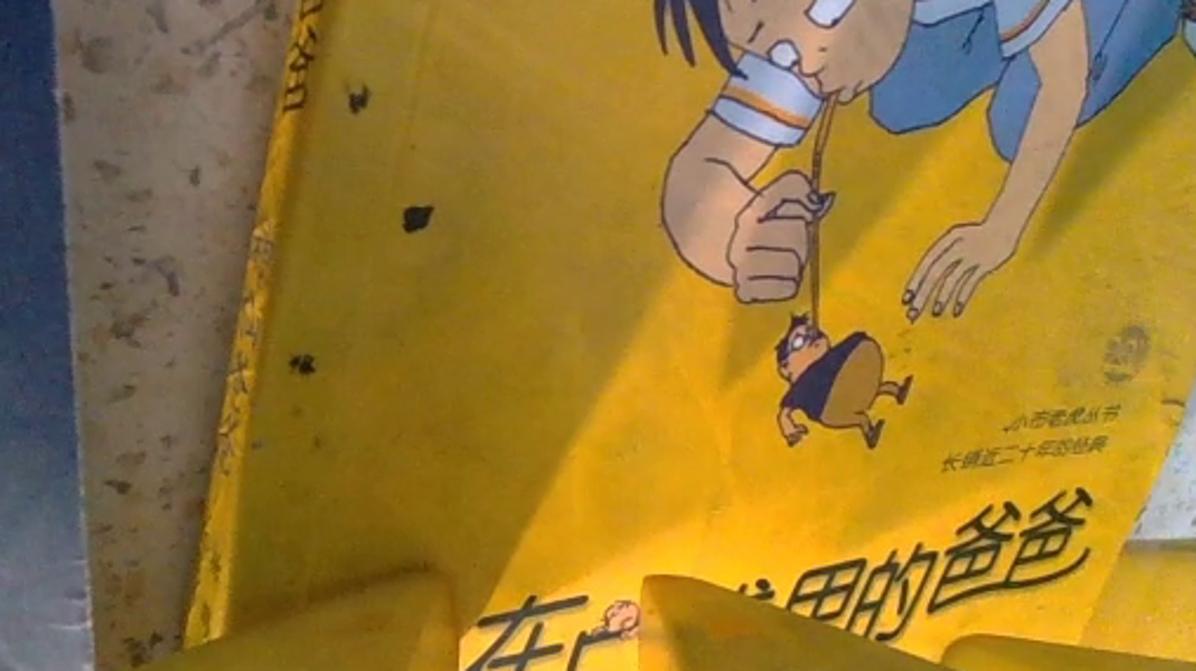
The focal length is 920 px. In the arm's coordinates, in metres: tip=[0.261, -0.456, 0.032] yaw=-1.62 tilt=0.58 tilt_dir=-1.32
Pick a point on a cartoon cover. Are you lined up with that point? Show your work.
Cartoon cover: at (766, 147)
Going straight down, the gripper lands at: (526, 606)
Offset right in the image ≈ 0.028 m
Offset up in the image ≈ 0.045 m
Image right, in the arm's axes = (cos(yaw), sin(yaw)) = (cos(-1.62), sin(-1.62)) = (-0.049, -0.999)
Image up, in the arm's axes = (-sin(yaw), cos(yaw)) = (0.999, -0.049)
Move = offset right · image right + offset up · image up = 0.028 · (-0.049, -0.999) + 0.045 · (0.999, -0.049) = (0.044, -0.030) m
Target = tip + move = (0.261, -0.456) + (0.044, -0.030) = (0.305, -0.486) m
Length of the move = √(0.044² + (-0.030)²) = 0.053 m
Lined up (within 0.02 m)? 0.053 ≥ 0.02, so no
